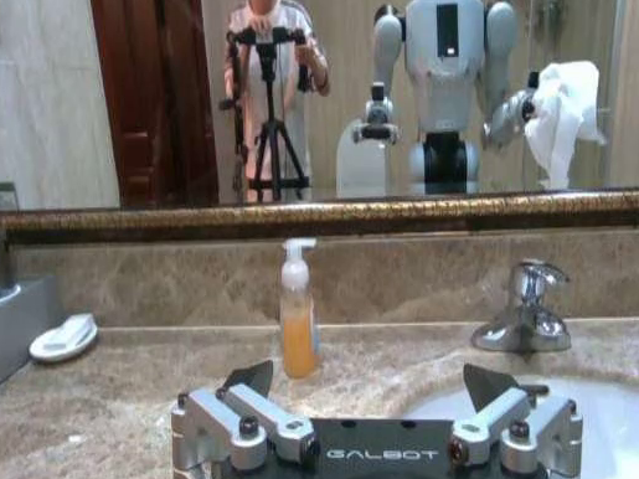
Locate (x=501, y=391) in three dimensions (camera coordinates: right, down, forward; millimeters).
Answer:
(77, 48, 164)

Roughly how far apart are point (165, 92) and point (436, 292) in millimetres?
1803

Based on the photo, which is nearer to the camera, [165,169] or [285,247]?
[285,247]

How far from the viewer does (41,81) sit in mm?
1125

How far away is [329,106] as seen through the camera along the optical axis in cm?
292.9

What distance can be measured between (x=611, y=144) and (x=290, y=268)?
1.967 meters

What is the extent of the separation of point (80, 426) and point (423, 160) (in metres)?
1.076

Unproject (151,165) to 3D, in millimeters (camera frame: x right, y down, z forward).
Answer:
(-863, -288, 2148)

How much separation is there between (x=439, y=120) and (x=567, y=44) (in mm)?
1906

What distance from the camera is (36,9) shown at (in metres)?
1.119

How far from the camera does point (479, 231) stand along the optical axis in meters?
0.678

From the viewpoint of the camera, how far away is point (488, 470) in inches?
4.37

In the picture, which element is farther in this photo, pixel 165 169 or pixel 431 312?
pixel 165 169

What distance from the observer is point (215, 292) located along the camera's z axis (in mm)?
765

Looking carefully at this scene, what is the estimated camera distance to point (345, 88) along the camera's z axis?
305.4 centimetres

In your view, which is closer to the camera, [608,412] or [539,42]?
[608,412]

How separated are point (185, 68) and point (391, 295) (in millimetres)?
1718

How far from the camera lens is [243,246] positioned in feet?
2.431

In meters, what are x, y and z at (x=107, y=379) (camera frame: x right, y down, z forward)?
(-0.341, 0.169, 0.673)

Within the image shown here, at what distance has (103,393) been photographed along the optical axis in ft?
2.098

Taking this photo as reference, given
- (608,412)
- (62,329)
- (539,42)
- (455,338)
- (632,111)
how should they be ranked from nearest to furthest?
(608,412) < (455,338) < (62,329) < (632,111) < (539,42)

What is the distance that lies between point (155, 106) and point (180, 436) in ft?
7.097

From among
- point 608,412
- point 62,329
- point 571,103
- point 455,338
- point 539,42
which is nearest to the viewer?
point 608,412
